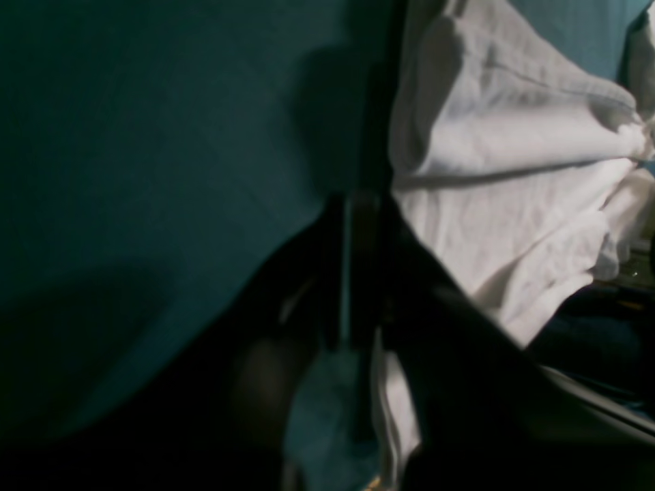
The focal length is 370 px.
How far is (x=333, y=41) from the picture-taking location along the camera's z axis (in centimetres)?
13.5

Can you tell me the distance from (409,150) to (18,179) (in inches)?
5.07

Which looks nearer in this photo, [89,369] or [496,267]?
[89,369]

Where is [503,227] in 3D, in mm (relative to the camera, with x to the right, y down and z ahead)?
(130, -13, 264)

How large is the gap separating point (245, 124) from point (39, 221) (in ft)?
0.199

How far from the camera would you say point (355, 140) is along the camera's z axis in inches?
6.05

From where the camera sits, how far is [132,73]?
99 millimetres

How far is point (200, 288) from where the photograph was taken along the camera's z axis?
126 millimetres

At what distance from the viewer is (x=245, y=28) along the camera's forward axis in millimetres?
114

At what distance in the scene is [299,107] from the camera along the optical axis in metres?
0.133

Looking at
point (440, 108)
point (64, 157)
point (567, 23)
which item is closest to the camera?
point (64, 157)

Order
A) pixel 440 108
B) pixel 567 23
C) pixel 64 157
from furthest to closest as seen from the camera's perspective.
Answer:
pixel 567 23 > pixel 440 108 > pixel 64 157

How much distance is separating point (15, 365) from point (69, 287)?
22 mm

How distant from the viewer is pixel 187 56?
10.6 cm

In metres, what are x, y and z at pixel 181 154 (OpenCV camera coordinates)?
(-0.042, -0.026, 0.112)

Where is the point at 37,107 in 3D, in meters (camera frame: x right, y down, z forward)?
(-0.065, -0.031, 0.089)

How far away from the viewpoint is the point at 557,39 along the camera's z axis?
25.3 cm

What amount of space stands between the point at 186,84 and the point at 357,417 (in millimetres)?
180

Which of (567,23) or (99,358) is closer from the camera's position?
(99,358)

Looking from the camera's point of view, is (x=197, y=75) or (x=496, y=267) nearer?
(x=197, y=75)

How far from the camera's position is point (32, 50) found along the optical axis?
0.087 m

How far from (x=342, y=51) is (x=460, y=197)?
11.5cm

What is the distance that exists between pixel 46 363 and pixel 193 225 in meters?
0.052
